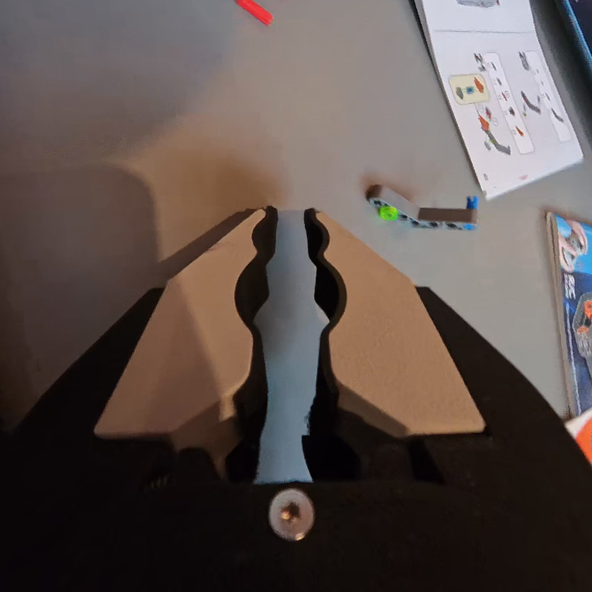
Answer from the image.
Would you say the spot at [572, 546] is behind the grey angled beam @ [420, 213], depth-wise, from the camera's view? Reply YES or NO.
NO.
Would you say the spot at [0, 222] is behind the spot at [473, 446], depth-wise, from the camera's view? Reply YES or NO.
YES.
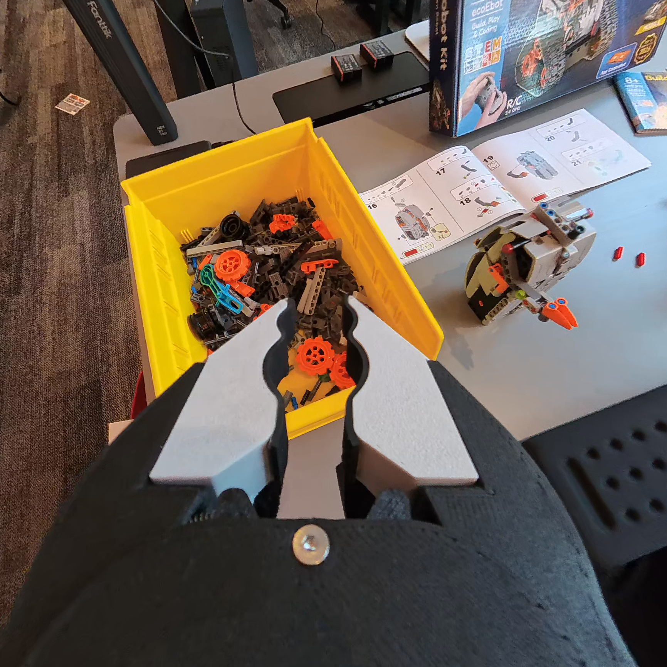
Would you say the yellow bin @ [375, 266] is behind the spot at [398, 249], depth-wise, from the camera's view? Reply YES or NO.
NO.
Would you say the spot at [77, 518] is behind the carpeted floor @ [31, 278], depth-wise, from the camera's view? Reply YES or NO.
NO.
